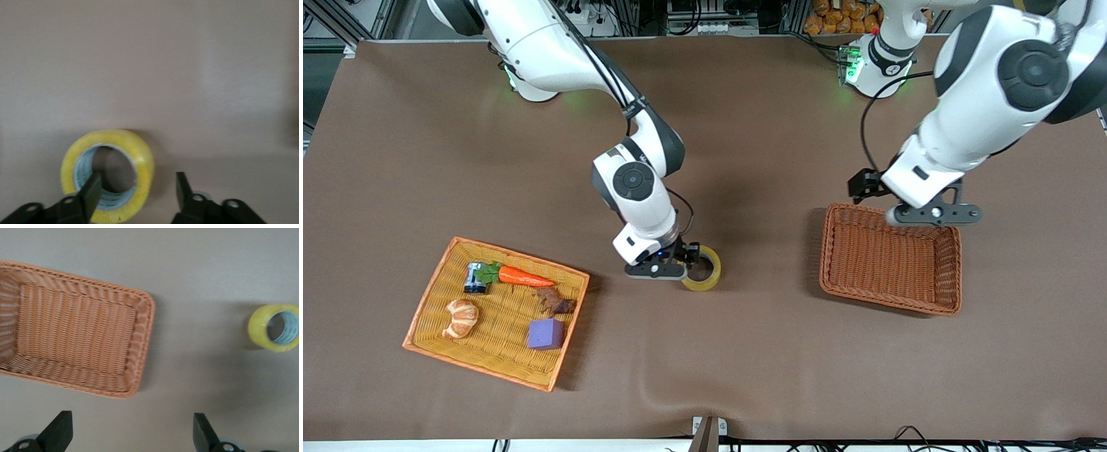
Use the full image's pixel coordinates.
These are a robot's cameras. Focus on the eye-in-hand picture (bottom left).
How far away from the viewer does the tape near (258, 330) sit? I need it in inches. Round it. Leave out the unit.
19
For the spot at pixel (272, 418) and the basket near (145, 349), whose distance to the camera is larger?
spot at pixel (272, 418)
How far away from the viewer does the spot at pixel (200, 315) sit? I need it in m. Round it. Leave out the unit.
0.51
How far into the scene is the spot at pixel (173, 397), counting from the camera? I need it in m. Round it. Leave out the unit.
0.54
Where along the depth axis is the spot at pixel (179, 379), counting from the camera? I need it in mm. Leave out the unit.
531
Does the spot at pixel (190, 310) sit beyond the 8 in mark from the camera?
Yes.
